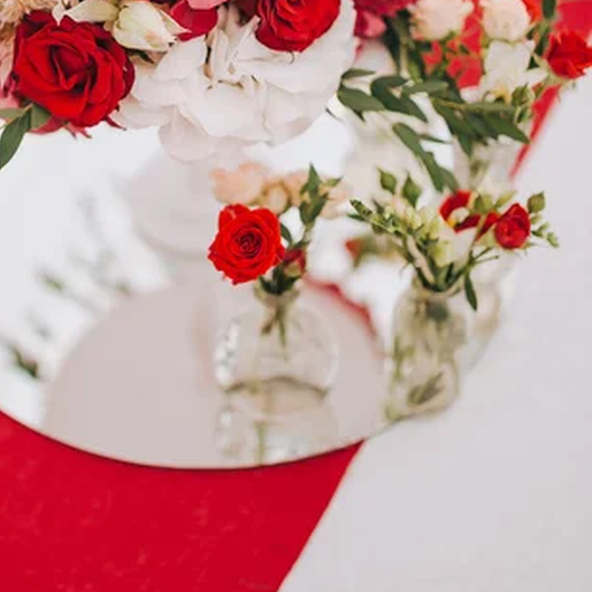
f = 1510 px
Please compute the straight-line distance between the clear glass vase at (435, 346) and the spot at (256, 350). Answer: A straight line from the clear glass vase at (435, 346) to the spot at (256, 350) would be 0.126 metres long.
does the glass jar with flowers at (271, 287) exceed 0.66 metres in distance from the camera
Return a boolean. Answer: true
I want to know how far the clear glass vase at (435, 346) is from the camera. Answer: Relative to the camera, the clear glass vase at (435, 346) sits at a depth of 1.062 metres.
Tell me if the spot at (166, 260) is farther away than the spot at (456, 252). Return a boolean. Answer: true
What's the depth to the round mirror tray? Answer: From the lens, the round mirror tray is about 1.140 metres away.
